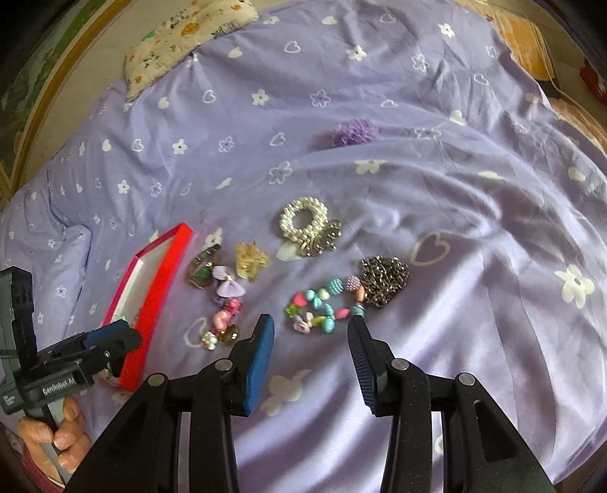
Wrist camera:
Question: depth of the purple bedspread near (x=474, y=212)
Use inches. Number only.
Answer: 7.0

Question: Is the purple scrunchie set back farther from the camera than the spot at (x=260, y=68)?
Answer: No.

